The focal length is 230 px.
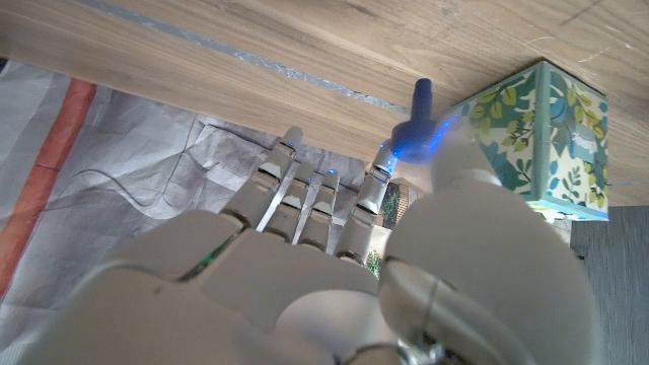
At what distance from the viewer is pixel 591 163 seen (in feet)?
0.732

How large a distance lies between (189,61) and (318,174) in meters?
0.335

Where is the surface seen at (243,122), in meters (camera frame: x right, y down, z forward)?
(-0.183, -0.136, 0.492)

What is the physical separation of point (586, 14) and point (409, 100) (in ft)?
0.550

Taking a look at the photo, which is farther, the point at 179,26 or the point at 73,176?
the point at 73,176

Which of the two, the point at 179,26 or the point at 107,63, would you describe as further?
the point at 107,63

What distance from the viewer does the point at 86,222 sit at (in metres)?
0.424

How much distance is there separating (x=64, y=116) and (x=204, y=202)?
0.944 ft

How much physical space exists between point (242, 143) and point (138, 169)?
0.678ft

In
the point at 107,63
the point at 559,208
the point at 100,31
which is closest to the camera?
the point at 559,208

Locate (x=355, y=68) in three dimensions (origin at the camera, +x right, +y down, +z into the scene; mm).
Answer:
(33, -137, 276)

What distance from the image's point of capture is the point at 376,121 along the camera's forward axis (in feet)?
1.275

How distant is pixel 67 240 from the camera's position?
413 millimetres

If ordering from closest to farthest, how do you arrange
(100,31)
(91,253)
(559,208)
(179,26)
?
(559,208) < (179,26) < (100,31) < (91,253)

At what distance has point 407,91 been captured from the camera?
300 mm

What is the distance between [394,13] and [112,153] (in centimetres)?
55.1

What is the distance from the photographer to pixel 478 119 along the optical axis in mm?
270

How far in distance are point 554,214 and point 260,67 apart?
376 mm

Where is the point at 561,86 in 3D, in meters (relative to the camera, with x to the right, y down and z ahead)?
(0.222, -0.091, 0.216)

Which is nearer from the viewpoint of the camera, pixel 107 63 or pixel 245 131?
pixel 107 63

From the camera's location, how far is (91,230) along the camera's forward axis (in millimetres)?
425

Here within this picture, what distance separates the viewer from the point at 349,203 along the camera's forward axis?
1.879 feet

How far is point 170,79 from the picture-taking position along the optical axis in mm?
378
